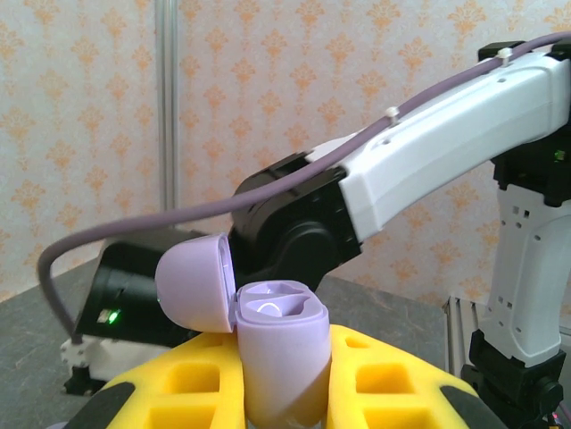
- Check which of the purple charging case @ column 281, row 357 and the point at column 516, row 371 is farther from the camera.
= point at column 516, row 371
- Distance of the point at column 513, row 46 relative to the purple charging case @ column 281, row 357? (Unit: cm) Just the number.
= 32.1
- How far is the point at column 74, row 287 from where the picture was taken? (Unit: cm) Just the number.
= 64.5
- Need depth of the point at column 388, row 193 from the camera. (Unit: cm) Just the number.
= 22.2
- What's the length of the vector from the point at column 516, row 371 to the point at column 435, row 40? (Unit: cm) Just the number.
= 54.4
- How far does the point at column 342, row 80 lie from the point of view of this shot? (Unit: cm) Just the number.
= 70.6
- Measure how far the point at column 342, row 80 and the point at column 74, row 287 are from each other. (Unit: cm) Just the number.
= 65.0
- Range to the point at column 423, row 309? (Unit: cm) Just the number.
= 68.7
